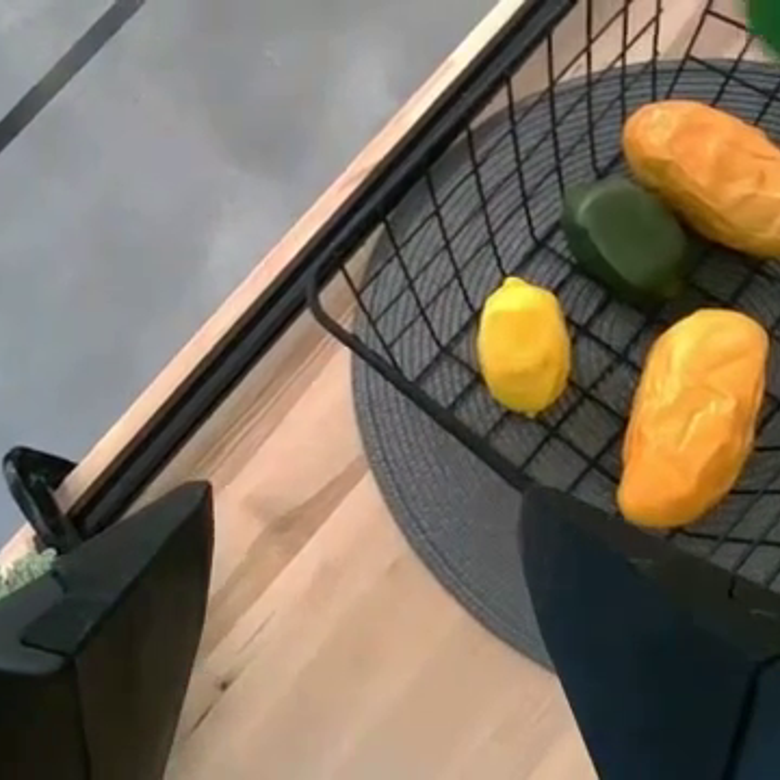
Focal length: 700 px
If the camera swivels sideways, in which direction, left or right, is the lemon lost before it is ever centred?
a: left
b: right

a

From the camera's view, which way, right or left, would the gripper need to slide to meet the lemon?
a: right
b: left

a

